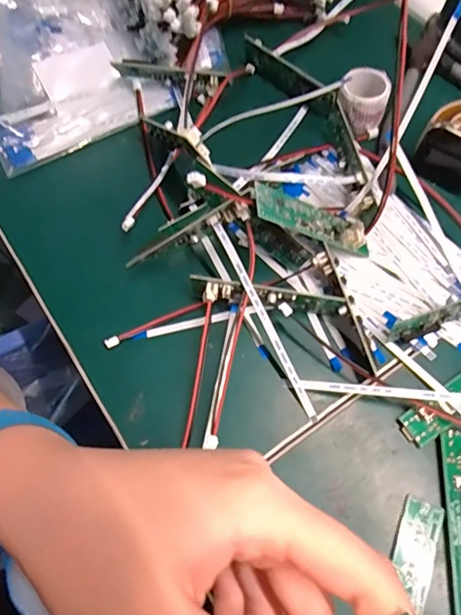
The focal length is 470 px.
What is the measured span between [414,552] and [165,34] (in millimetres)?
341

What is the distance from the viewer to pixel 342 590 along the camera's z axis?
0.407 ft

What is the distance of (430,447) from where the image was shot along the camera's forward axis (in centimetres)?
23.9

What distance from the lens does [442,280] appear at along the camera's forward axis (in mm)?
274

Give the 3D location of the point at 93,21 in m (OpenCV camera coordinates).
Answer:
(-0.100, -0.208, 0.344)

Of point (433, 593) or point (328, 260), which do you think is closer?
point (433, 593)

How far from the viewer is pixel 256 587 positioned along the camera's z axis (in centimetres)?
15.3

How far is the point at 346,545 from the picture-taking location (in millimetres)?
126

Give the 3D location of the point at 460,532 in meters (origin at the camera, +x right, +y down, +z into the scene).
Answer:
(0.106, 0.104, 0.218)

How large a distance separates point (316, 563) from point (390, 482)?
124 mm

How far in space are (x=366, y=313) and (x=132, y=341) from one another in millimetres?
134

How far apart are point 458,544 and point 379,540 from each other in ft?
0.115

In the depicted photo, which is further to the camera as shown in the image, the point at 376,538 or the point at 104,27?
the point at 104,27

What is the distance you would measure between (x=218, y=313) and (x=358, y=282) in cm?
8.5

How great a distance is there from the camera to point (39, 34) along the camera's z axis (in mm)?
332

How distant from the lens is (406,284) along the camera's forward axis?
27.6 centimetres

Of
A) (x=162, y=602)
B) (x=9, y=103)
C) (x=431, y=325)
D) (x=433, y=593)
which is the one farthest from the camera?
(x=9, y=103)

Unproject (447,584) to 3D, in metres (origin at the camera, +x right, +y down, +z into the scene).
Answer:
(0.098, 0.126, 0.214)

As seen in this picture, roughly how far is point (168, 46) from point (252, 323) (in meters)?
0.204

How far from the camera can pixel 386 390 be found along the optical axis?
0.780 feet

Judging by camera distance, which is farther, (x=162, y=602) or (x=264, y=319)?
(x=264, y=319)

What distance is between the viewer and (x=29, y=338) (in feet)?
1.434

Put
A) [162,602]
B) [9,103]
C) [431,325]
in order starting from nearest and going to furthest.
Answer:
[162,602] → [431,325] → [9,103]
